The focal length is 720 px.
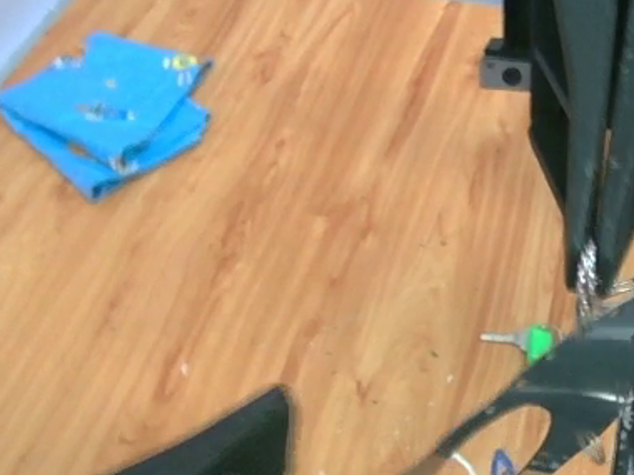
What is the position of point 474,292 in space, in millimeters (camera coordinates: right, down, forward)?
(137, 47, 614)

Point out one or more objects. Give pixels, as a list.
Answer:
- blue-headed key [503,472]

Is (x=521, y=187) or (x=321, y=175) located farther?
(x=321, y=175)

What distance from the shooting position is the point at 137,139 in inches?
30.18

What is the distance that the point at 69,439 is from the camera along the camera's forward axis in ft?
1.972

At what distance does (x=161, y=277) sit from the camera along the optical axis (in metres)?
0.682

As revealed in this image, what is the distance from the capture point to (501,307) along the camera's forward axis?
59.9cm

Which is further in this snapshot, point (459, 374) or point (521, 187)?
point (521, 187)

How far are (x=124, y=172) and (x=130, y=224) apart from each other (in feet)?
0.186

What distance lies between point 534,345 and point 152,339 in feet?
1.059

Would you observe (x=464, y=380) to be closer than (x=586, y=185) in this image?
No

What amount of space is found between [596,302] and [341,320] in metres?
0.486

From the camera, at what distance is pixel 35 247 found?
73.0cm

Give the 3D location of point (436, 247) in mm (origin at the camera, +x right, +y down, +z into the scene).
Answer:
(109, 9, 650)

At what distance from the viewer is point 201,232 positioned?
0.708 metres

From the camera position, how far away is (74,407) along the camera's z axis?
617 mm

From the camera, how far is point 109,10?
3.090 feet

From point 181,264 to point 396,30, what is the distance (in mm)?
370
